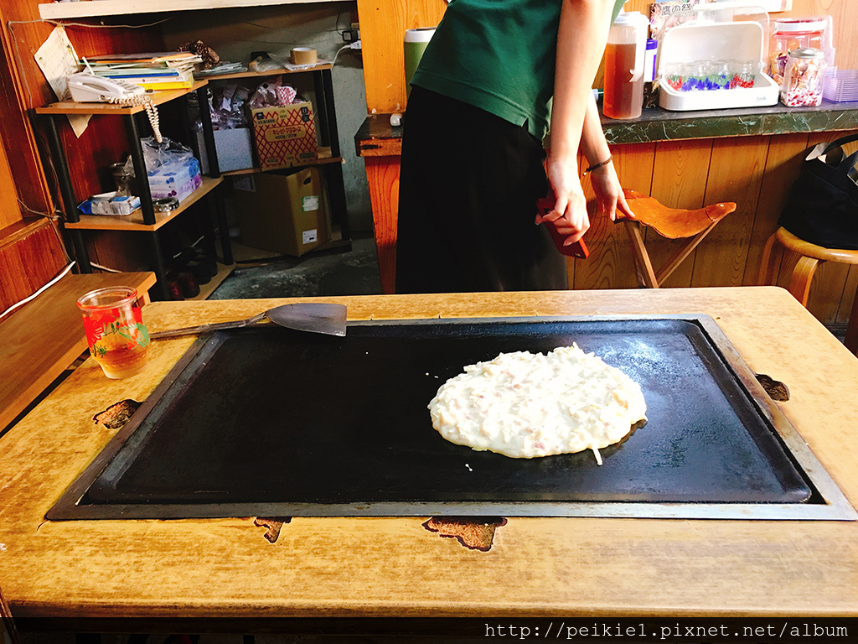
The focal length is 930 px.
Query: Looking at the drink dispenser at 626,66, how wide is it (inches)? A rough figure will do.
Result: 4
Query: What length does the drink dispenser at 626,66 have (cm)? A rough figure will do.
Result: 27
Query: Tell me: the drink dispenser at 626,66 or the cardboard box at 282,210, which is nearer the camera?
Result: drink dispenser
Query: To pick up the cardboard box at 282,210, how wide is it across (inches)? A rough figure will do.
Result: 14
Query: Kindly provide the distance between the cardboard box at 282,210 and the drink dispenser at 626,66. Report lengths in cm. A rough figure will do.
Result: 139
